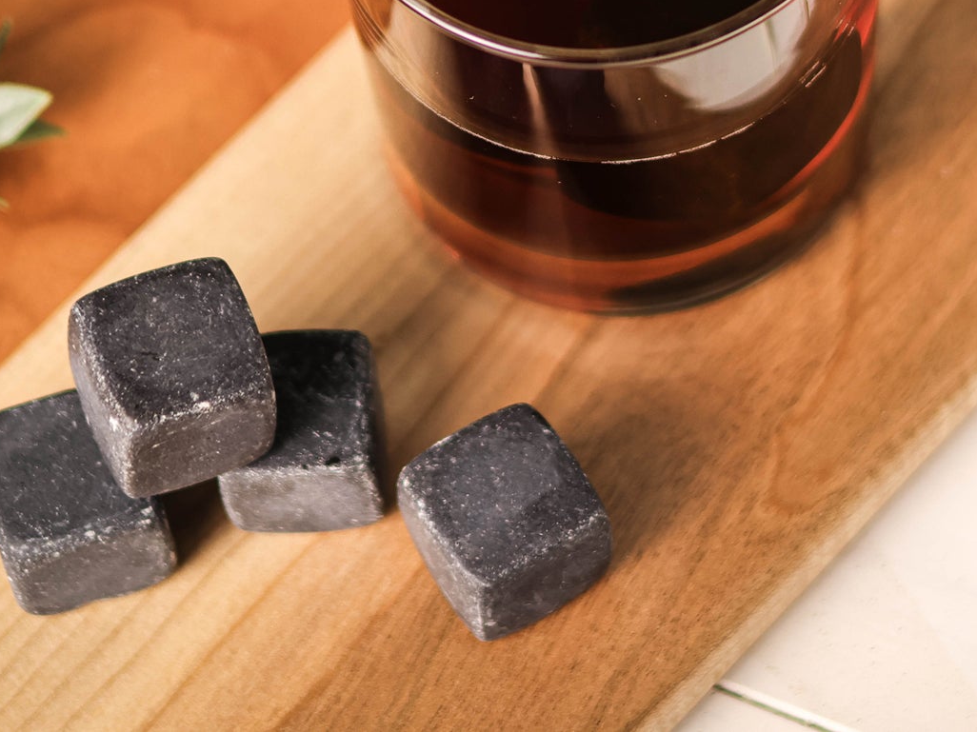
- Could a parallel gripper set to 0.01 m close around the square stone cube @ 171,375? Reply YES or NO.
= NO
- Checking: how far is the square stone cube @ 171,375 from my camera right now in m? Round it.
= 0.35
